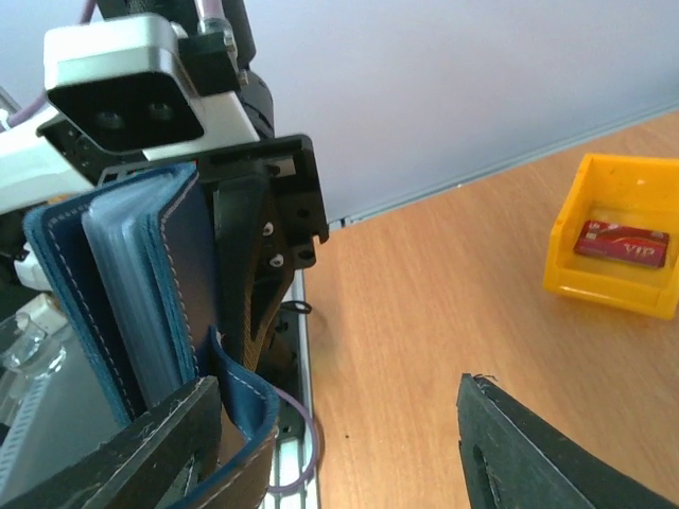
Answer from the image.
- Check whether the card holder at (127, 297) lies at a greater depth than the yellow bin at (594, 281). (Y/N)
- N
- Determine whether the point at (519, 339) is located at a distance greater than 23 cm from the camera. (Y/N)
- Y
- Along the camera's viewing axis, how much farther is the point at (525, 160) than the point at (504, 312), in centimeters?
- 18.9 cm behind.
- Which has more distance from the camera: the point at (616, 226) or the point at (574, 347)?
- It would be the point at (616, 226).
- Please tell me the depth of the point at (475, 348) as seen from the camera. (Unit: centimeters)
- Somewhere near 47.7 cm.
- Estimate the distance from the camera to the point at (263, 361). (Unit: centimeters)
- Depth: 48.6 cm.
